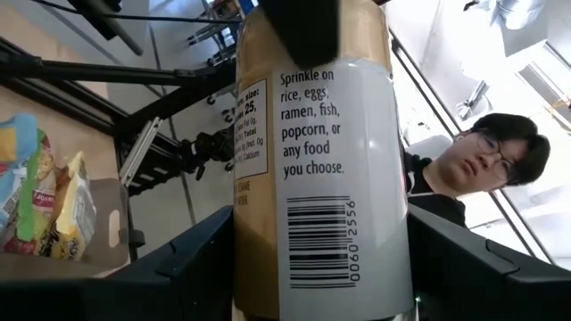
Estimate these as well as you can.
Is the distance from the camera to the point at column 444, row 52 greater than the distance to the point at column 318, row 287?
Answer: yes
Find which of the point at column 495, row 264 and the point at column 270, row 41 lies farther from the camera. Answer in a sentence.
Answer: The point at column 270, row 41 is further.
Does the camera see the point at column 235, row 305 from a shorter distance than the point at column 29, row 64?
Answer: yes
what depth is the point at column 416, row 24 at
In cm, please. Round it. Answer in a sentence.
Answer: The point at column 416, row 24 sits about 347 cm away.
Estimate the real-world distance between the point at column 416, row 24 and the point at column 495, row 264. In cm, please. Round it. Tell me briefly.
Answer: 410 cm
Distance between the point at column 318, row 287 and the point at column 29, row 64 please
In cm, please. Round it. Answer in a sentence.
Answer: They're about 53 cm apart.
